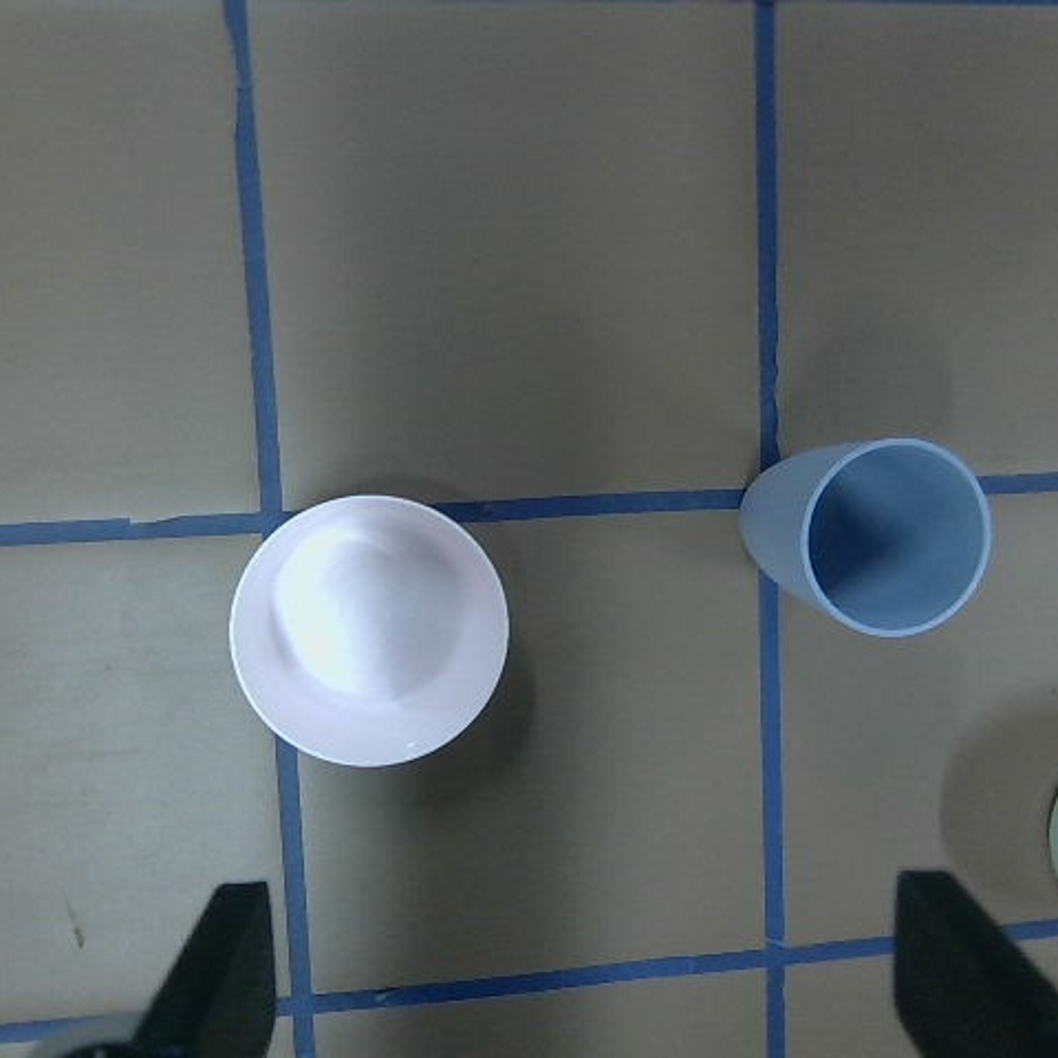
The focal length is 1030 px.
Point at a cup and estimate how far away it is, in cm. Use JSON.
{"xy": [871, 530], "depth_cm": 49.2}
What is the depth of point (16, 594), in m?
0.473
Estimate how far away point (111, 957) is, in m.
0.502
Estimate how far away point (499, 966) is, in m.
0.522
